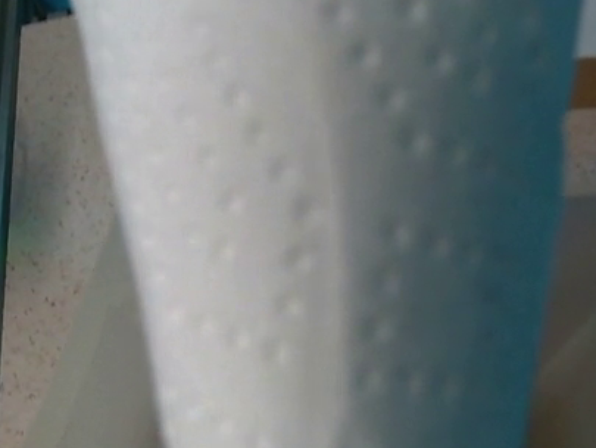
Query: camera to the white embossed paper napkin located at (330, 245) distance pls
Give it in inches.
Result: 2.0 in
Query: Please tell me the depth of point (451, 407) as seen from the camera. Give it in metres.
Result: 0.053 m
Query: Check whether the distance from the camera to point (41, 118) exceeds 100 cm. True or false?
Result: false
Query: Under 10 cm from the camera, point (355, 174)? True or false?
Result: true
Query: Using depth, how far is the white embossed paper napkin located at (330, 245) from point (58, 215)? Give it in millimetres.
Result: 440 mm
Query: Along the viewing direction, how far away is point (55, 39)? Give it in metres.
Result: 0.552 m
